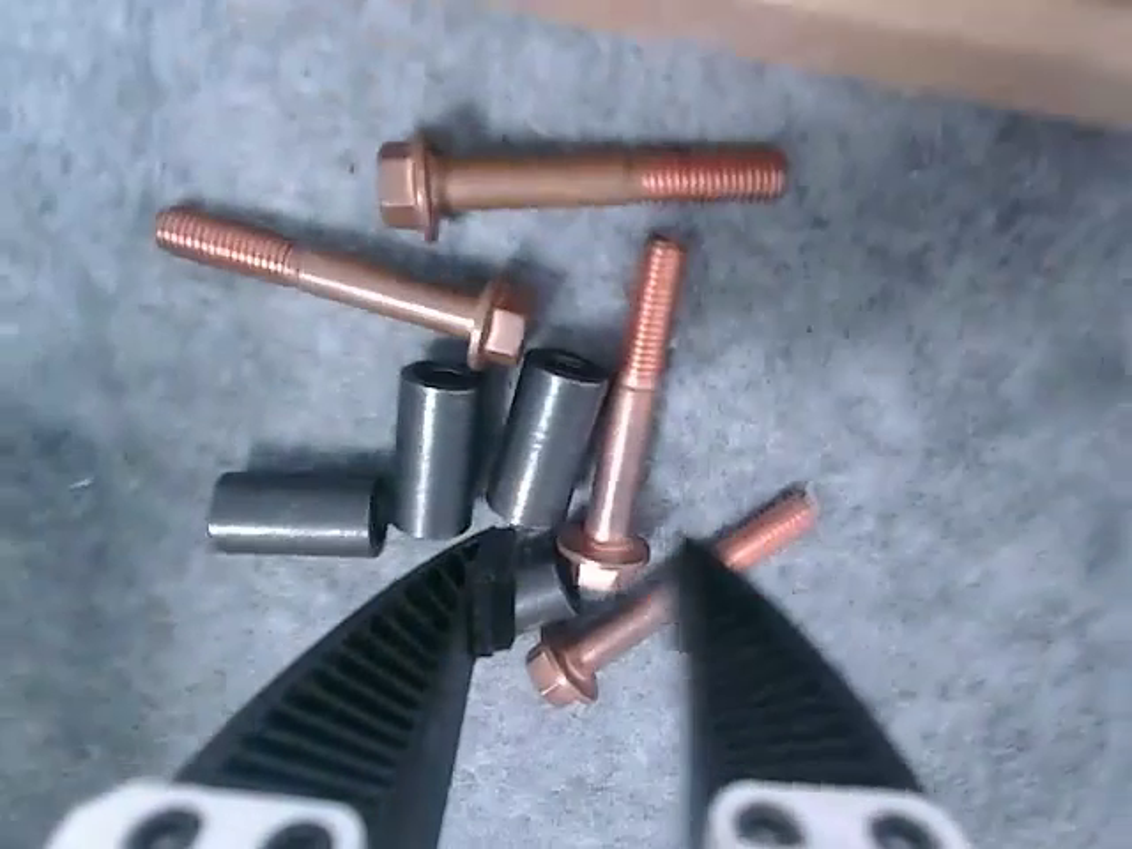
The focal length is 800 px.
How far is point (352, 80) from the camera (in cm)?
15.2
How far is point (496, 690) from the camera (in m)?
0.202
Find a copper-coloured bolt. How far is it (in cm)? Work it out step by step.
Location: (489, 319)
Opposite edges: (164, 248), (524, 332)
Span in pixels = √((524 - 164)² + (332 - 248)²) = 370 px
Actual span ≈ 7.3 cm
Depth = focal length × actual span / span in pixels = 800 × 7.3 / 370 = 15.8 cm
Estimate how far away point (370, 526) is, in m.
0.168
